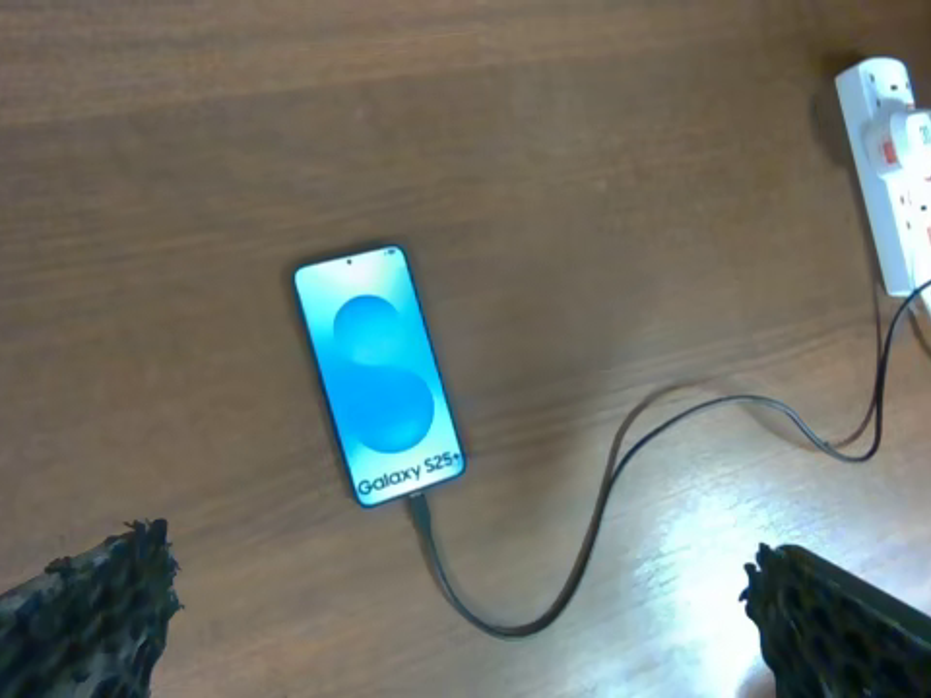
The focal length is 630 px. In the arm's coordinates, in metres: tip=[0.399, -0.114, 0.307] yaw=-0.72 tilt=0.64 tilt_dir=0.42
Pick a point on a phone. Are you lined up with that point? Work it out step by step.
Phone: pixel (392, 419)
Going straight down, the gripper lands at: (319, 461)
Gap right in the image ≈ 0.044 m
Gap up in the image ≈ 0.027 m
Image right, in the arm's axes = (cos(yaw), sin(yaw)) = (cos(-0.72), sin(-0.72)) = (0.752, -0.659)
Image up, in the arm's axes = (-sin(yaw), cos(yaw)) = (0.659, 0.752)
Move = gap right × image right + gap up × image up = 0.044 × (0.752, -0.659) + 0.027 × (0.659, 0.752) = (0.051, -0.009) m
Target = tip + move = (0.399, -0.114) + (0.051, -0.009) = (0.450, -0.123) m
Length of the move = √(0.051² + (-0.009)²) = 0.052 m
Lined up (within 0.02 m)? 0.052 ≥ 0.02, so no
